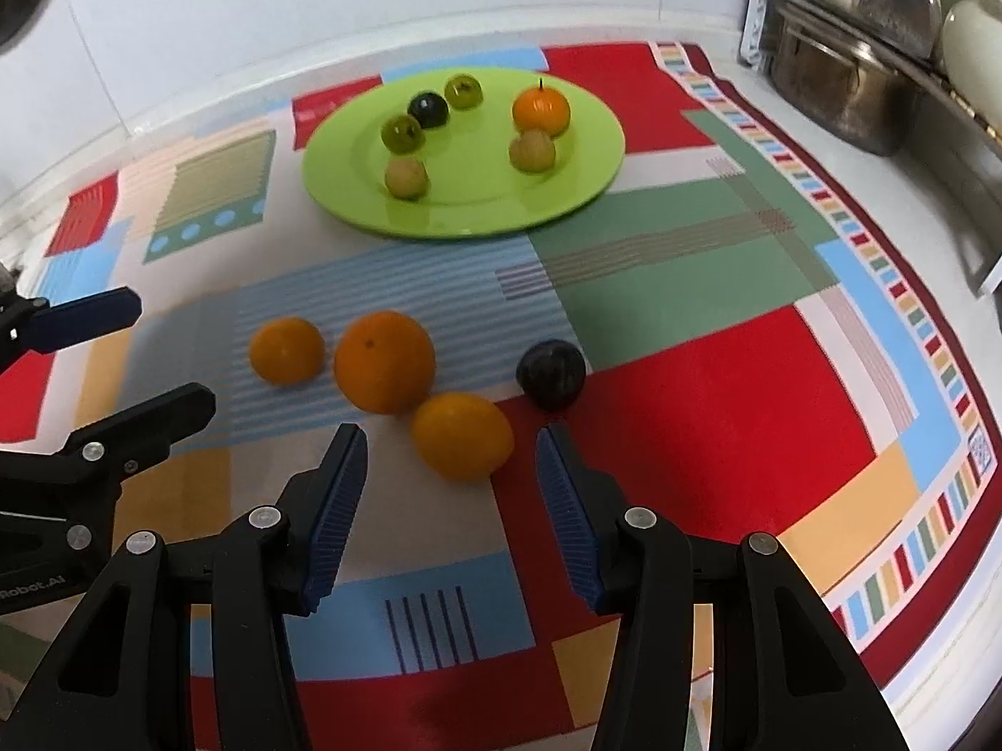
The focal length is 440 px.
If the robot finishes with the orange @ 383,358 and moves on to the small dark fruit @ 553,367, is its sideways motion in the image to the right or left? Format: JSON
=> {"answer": "right"}
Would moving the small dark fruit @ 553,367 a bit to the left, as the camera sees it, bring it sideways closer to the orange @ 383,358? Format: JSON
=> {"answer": "yes"}
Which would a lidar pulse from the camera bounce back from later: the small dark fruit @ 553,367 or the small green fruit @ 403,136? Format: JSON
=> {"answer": "the small green fruit"}
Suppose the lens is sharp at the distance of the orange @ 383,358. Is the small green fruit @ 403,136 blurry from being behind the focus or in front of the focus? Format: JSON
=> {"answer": "behind the focus"}
